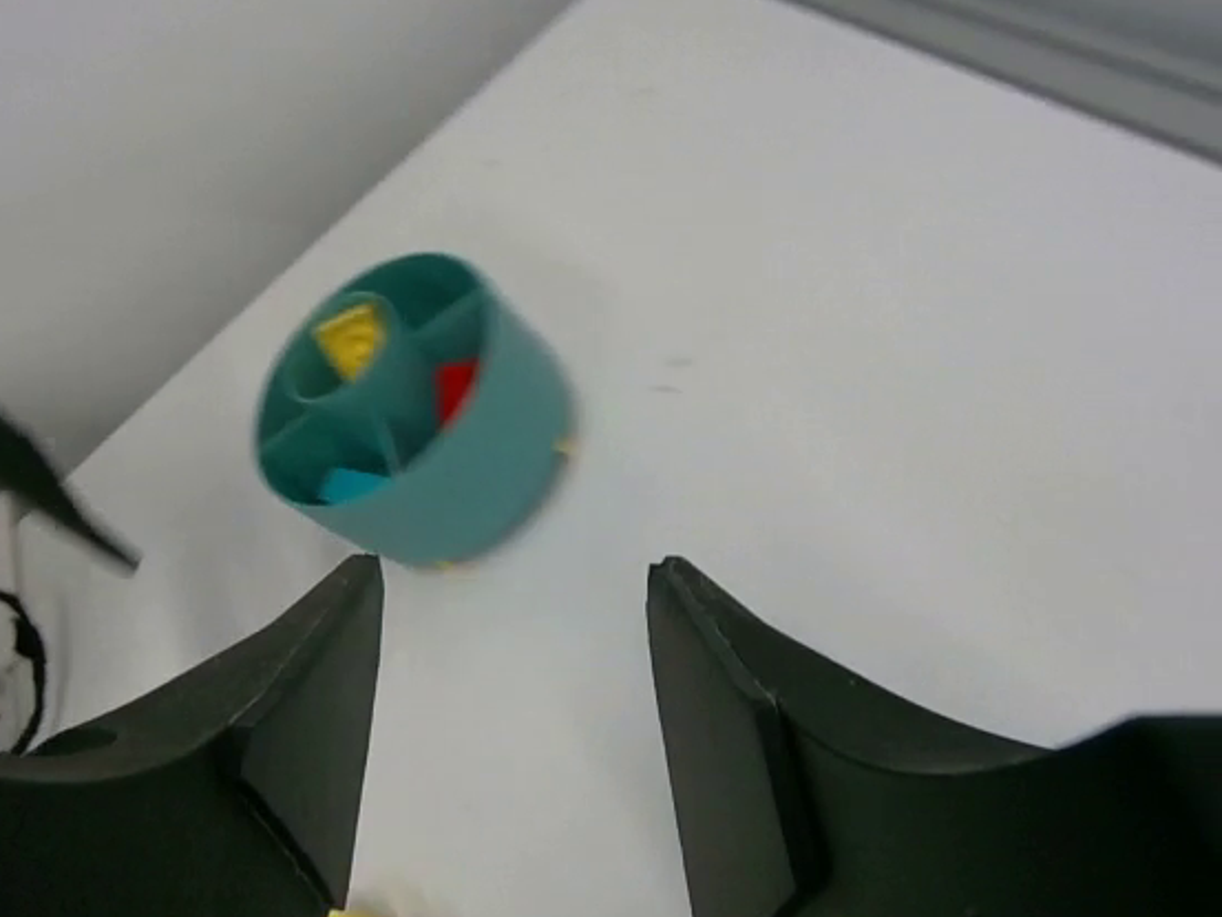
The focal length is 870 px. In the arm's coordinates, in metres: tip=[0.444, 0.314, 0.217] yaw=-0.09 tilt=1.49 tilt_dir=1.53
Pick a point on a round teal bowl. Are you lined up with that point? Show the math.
Round teal bowl: pixel (361, 454)
Spot straight below the gripper: (834, 827)
Error right in the picture ≈ -0.188 m
Error up in the picture ≈ 0.191 m
Picture right, in the arm's axes = (cos(yaw), sin(yaw)) = (cos(-0.09), sin(-0.09)) = (0.996, -0.090)
Picture up, in the arm's axes = (-sin(yaw), cos(yaw)) = (0.090, 0.996)
Move = error right × picture right + error up × picture up = -0.188 × (0.996, -0.090) + 0.191 × (0.090, 0.996) = (-0.170, 0.207) m
New position = tip + move = (0.444, 0.314) + (-0.170, 0.207) = (0.274, 0.521) m
Distance to move = √((-0.170)² + 0.207²) = 0.268 m
Lined up (within 0.02 m)? 0.268 ≥ 0.02, so no
